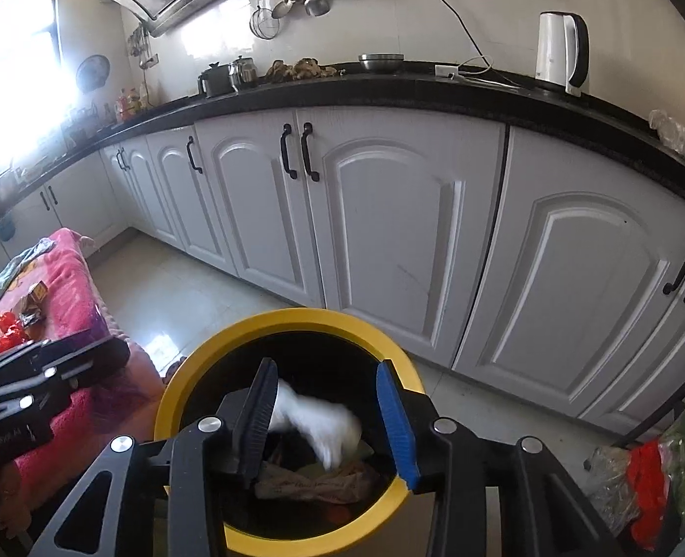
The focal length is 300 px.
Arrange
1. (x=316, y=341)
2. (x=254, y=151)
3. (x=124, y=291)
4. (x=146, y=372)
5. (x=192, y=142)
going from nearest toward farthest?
(x=146, y=372)
(x=316, y=341)
(x=254, y=151)
(x=192, y=142)
(x=124, y=291)

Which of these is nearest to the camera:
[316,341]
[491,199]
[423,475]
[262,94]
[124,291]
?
[423,475]

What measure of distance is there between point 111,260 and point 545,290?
6.919 feet

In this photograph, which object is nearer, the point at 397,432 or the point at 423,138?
the point at 397,432

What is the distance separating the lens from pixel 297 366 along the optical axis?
1.249ft

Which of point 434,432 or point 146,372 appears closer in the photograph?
point 434,432

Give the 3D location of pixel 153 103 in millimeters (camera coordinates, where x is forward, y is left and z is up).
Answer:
(1547, 1299, 1262)

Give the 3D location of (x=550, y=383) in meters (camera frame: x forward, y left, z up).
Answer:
(0.550, -0.490, -0.234)

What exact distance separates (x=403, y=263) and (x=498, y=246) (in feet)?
0.69

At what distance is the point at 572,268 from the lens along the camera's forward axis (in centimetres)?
39.8

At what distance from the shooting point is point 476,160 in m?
0.41

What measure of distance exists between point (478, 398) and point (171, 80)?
7.482ft

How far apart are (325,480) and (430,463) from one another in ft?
1.25

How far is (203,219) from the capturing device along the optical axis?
3.282 feet

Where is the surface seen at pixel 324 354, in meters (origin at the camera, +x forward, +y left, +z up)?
(0.361, 0.022, -0.093)

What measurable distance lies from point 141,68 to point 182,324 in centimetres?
195.7

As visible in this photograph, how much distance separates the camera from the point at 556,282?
43.2 cm

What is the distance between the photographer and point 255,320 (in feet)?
1.15

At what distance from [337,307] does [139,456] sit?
31.28 inches

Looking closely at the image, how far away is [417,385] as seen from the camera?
0.853ft

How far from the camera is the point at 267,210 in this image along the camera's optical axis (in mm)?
769

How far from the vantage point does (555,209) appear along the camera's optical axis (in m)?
0.37

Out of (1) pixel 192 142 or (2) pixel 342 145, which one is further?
(1) pixel 192 142
